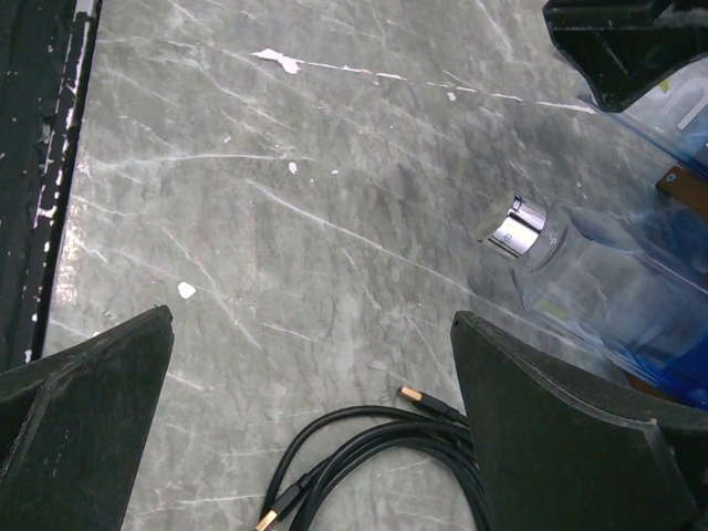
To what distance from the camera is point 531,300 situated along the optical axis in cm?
27.1

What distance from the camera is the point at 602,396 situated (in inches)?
3.27

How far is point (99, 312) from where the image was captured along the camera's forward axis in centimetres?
26.3

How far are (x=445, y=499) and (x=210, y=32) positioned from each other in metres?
0.34

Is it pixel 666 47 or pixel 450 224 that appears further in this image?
pixel 450 224

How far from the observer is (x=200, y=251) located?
28.8cm

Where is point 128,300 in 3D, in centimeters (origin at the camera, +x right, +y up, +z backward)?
(-13.0, -2.0, -27.0)

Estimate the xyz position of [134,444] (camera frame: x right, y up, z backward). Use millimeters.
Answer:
(-57, -46, -120)

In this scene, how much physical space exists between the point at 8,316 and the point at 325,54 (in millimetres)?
267

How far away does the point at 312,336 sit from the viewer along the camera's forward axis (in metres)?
0.29

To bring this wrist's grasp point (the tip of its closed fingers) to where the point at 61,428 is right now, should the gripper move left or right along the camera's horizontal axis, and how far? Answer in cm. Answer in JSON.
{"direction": "left", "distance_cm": 4.1}

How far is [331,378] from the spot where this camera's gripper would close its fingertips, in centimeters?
15.2

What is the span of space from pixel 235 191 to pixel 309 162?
0.06m

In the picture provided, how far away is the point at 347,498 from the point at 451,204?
0.21m

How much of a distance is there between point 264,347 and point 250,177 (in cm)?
11.0

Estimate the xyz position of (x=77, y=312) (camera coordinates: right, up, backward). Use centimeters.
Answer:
(-15.5, -2.6, -26.0)

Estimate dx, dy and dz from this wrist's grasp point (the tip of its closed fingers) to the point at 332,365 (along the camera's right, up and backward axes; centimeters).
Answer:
(0.1, -4.3, -14.6)

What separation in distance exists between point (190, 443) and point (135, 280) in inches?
3.85

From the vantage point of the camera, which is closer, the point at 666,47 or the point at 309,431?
the point at 666,47

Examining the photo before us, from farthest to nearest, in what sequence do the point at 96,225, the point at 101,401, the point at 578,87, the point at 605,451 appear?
the point at 578,87
the point at 96,225
the point at 101,401
the point at 605,451

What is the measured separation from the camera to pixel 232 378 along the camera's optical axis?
276 mm

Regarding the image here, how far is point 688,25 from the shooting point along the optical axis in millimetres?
198

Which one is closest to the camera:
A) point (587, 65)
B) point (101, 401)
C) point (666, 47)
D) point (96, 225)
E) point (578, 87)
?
point (101, 401)

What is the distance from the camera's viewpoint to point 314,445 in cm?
27.9

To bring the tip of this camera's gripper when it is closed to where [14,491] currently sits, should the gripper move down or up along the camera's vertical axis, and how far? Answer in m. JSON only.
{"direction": "down", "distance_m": 0.019}

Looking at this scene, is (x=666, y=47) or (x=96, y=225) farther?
(x=96, y=225)

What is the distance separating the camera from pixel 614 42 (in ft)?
0.76
